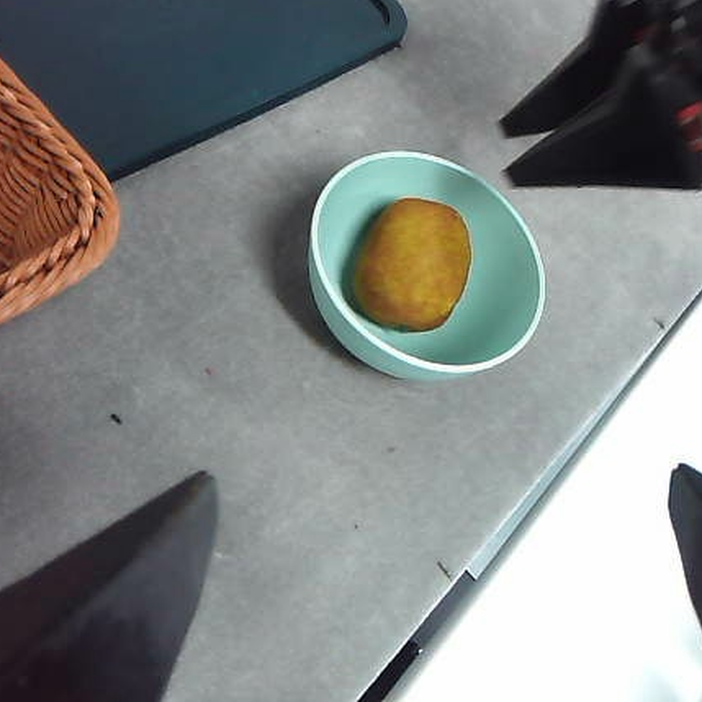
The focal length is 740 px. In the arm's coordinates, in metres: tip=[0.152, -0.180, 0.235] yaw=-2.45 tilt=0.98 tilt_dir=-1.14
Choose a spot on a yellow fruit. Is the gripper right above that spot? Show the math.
Yellow fruit: pixel (413, 261)
Where the gripper would land: (251, 668)
Offset right in the image ~ 0.047 m
Offset up in the image ~ 0.176 m
Image right, in the arm's axes = (cos(yaw), sin(yaw)) = (cos(-2.45), sin(-2.45)) = (-0.770, -0.638)
Image up, in the arm's axes = (-sin(yaw), cos(yaw)) = (0.638, -0.770)
Move = offset right * image right + offset up * image up = 0.047 * (-0.770, -0.638) + 0.176 * (0.638, -0.770) = (0.076, -0.166) m
Target = tip + move = (0.152, -0.180) + (0.076, -0.166) = (0.228, -0.346) m
Length of the move = sqrt(0.076**2 + (-0.166)**2) = 0.183 m
Lined up (within 0.02 m)? 0.183 >= 0.02, so no
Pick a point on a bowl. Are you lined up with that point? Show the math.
Bowl: pixel (493, 321)
Where the gripper would land: (251, 668)
Offset right in the image ~ 0.097 m
Offset up in the image ~ 0.163 m
Image right, in the arm's axes = (cos(yaw), sin(yaw)) = (cos(-2.45), sin(-2.45)) = (-0.770, -0.638)
Image up, in the arm's axes = (-sin(yaw), cos(yaw)) = (0.638, -0.770)
Move = offset right * image right + offset up * image up = 0.097 * (-0.770, -0.638) + 0.163 * (0.638, -0.770) = (0.029, -0.187) m
Target = tip + move = (0.152, -0.180) + (0.029, -0.187) = (0.181, -0.367) m
Length of the move = sqrt(0.029**2 + (-0.187)**2) = 0.189 m
Lined up (within 0.02 m)? 0.189 >= 0.02, so no
